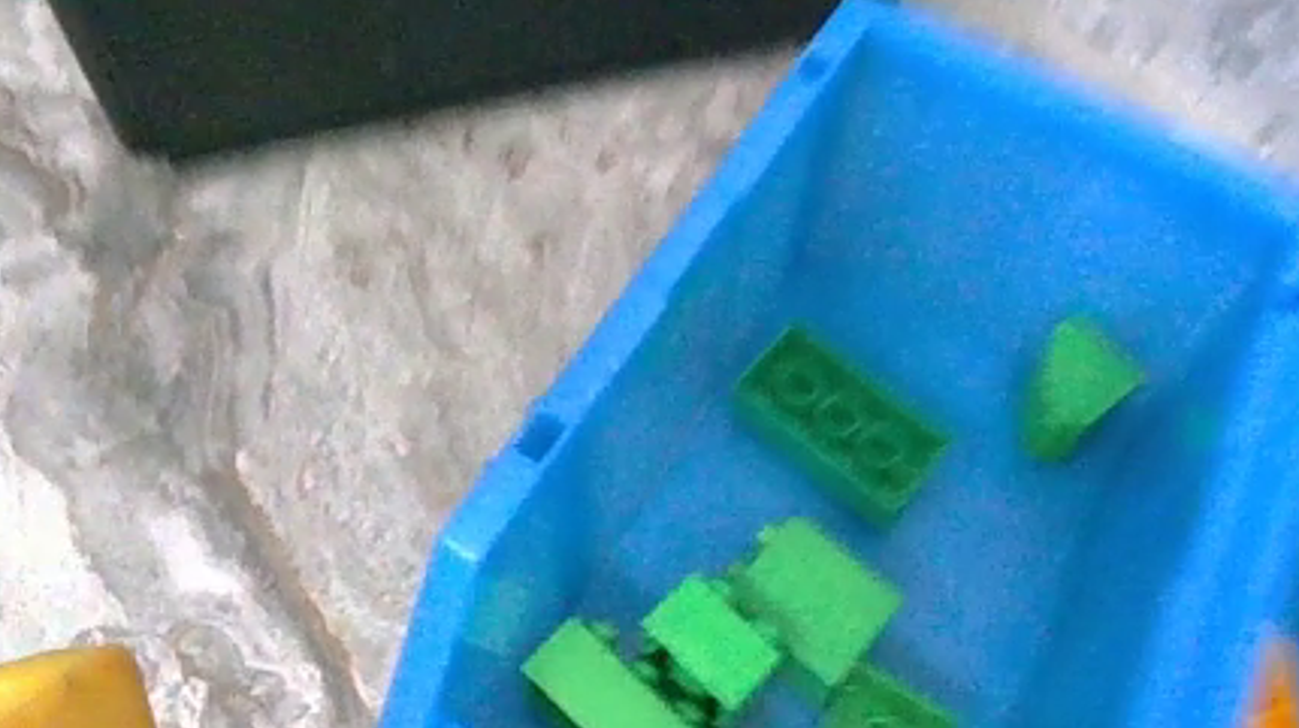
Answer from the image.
If a tool must reach the green brick @ (578, 672) from the side facing the green lego @ (808, 400), is that left or right, from the camera's view?
(1) right
(2) left
1
A lid slides in horizontally and hides the green lego @ (808, 400) only after hiding the green brick @ (578, 672). From which side of the image does it enter: right or left?
(1) right
(2) left
2
